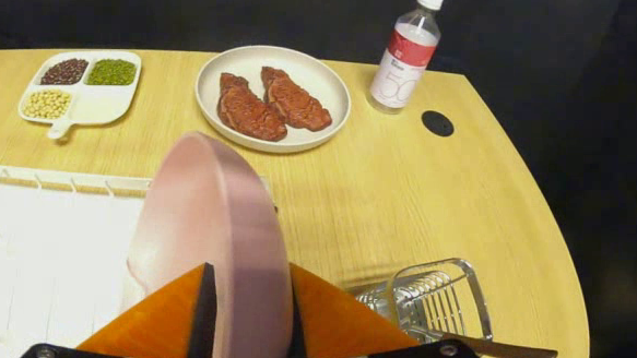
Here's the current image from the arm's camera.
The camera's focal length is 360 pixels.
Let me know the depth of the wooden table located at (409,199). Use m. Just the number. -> 0.391
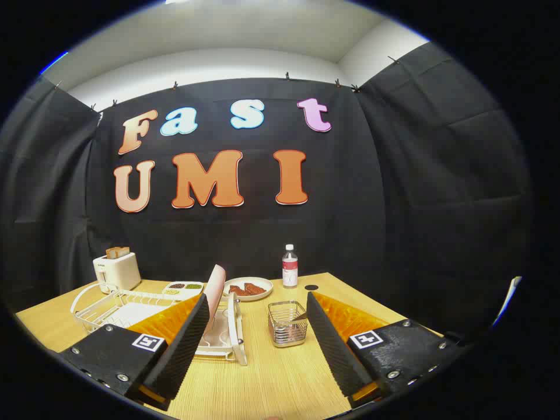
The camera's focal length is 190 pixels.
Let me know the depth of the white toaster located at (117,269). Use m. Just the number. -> 0.456
